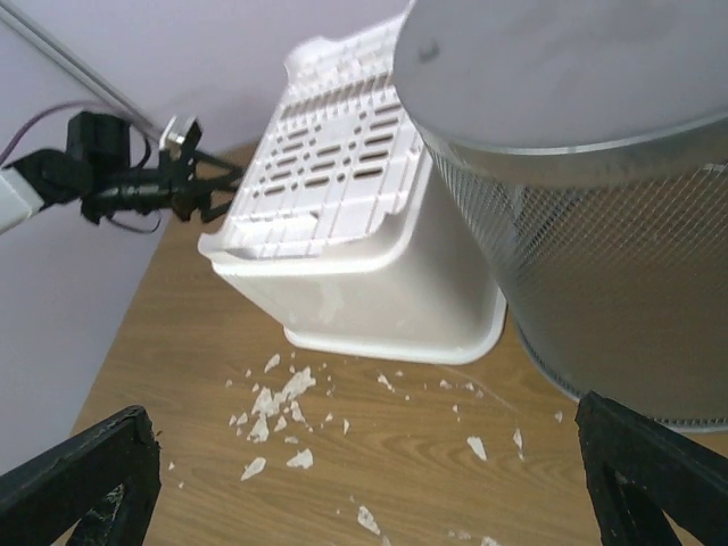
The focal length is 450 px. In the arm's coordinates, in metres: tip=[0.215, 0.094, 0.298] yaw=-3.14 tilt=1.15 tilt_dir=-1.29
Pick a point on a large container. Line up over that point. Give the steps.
Large container: at (570, 118)
Where the gripper would land: (591, 530)
Offset right in the image ≈ 0.060 m (measured parallel to the ground, though from here the point appears left of the landing spot)
Offset up in the image ≈ 0.086 m
Image right, in the arm's axes = (cos(yaw), sin(yaw)) = (cos(-3.14), sin(-3.14)) = (-1.000, -0.002)
Image up, in the arm's axes = (-sin(yaw), cos(yaw)) = (0.002, -1.000)
Move = offset right × image right + offset up × image up = 0.060 × (-1.000, -0.002) + 0.086 × (0.002, -1.000) = (-0.060, -0.086) m
New position = tip + move = (0.215, 0.094) + (-0.060, -0.086) = (0.155, 0.008) m
Length of the move = √((-0.060)² + (-0.086)²) = 0.105 m
Lined up already (within 0.02 m)? 0.105 ≥ 0.02, so no
